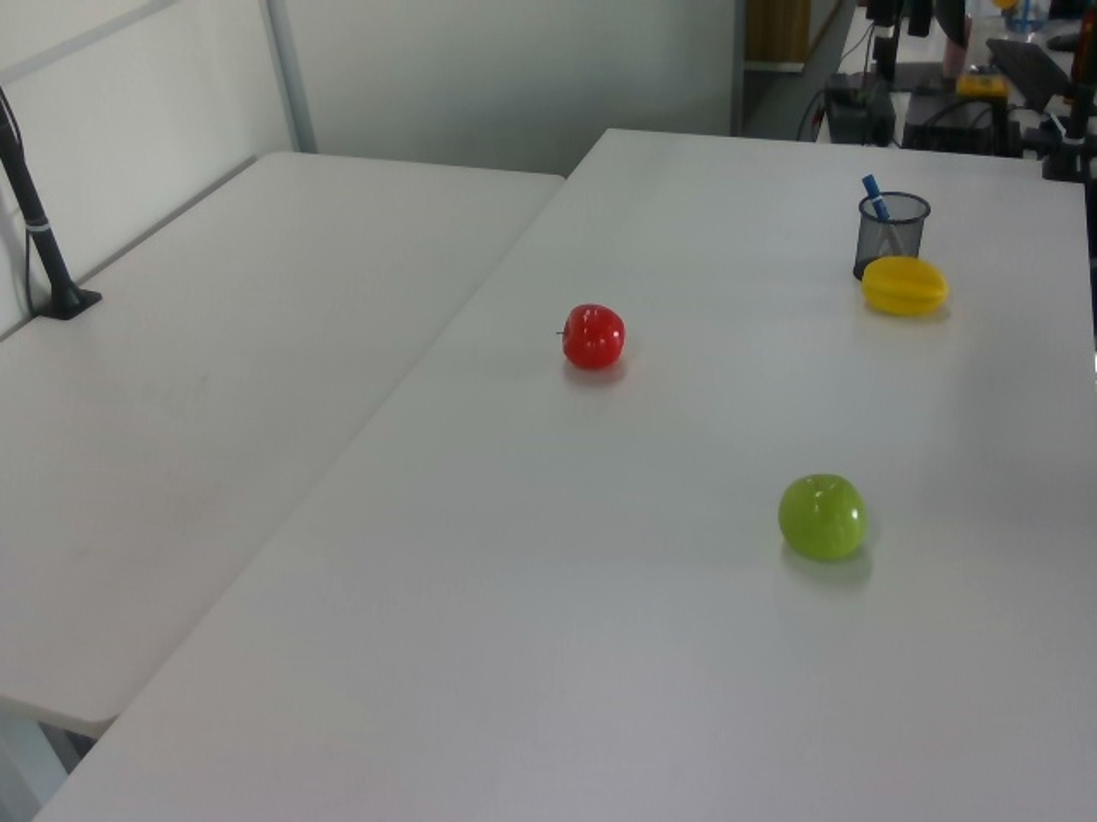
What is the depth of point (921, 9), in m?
1.110
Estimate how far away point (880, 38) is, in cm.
105.1
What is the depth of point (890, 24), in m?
1.035
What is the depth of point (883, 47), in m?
1.053
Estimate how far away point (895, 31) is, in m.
1.045
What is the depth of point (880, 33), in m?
1.048
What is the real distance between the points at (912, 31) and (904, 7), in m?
0.101
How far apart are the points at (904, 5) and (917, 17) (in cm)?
9.5
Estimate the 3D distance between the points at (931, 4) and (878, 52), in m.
0.103
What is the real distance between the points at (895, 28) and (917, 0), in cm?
9.4
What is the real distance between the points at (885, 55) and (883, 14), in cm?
4.7
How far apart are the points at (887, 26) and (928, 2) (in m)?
0.102
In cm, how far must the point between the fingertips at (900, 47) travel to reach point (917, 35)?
4.4
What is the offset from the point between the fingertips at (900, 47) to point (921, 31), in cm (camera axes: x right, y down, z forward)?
3.0, -2.4, 2.2
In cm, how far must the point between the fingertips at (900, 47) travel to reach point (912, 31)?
4.4
